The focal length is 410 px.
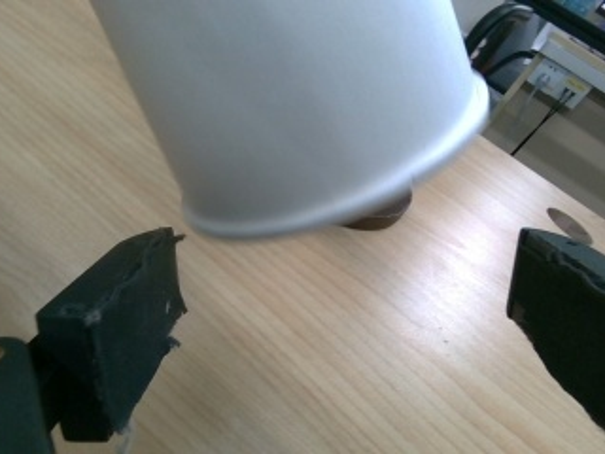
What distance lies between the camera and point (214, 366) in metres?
0.144

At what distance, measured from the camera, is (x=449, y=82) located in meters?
0.076

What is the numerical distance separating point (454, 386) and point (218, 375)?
107mm

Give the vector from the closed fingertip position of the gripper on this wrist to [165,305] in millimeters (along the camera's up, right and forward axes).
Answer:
(-10, -39, -27)

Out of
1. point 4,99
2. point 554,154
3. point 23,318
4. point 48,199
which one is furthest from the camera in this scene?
point 554,154

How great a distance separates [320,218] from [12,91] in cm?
20.2

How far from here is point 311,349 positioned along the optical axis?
0.165 meters

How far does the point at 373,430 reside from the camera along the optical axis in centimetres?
15.1

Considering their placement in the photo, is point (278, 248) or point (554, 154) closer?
point (278, 248)

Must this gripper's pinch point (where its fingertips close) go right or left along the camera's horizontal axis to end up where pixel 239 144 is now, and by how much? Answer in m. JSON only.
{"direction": "left", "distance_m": 0.022}

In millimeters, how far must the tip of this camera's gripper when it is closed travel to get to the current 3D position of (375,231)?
135

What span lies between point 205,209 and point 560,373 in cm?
7.7

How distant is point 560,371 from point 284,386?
0.314 ft

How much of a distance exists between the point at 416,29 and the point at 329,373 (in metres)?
0.129

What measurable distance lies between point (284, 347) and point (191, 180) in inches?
3.87

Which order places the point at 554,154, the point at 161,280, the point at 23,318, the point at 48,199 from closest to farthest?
1. the point at 161,280
2. the point at 23,318
3. the point at 48,199
4. the point at 554,154

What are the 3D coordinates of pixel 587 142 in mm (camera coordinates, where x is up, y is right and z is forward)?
(270, 914, 1292)

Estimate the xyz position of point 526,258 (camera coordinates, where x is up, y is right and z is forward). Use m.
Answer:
(-0.007, 0.048, 0.087)

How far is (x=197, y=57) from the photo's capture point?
2.56 inches

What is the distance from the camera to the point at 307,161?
7.2 cm

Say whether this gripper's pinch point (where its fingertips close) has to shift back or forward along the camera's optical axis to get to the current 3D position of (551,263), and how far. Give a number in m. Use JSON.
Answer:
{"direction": "back", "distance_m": 0.033}

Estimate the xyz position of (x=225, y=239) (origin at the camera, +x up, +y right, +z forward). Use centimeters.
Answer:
(-0.2, -1.5, 8.4)

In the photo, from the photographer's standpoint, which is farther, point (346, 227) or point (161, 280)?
point (346, 227)

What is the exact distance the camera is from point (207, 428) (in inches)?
5.06

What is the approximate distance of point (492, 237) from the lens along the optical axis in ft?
0.985

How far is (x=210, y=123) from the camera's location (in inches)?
2.79
